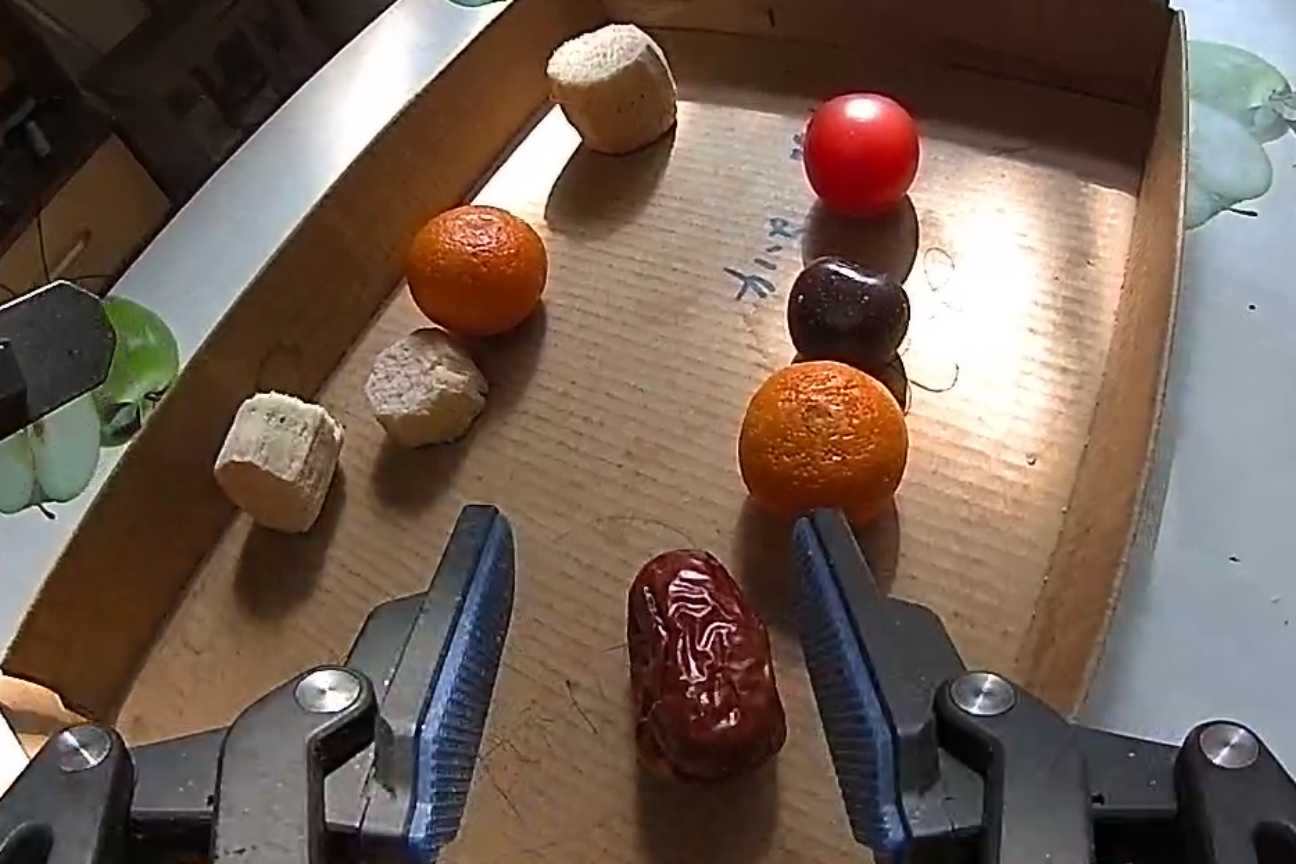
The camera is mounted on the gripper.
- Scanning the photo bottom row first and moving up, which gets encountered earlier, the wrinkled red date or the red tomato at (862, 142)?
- The wrinkled red date
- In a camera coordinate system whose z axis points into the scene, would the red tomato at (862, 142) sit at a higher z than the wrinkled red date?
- Yes
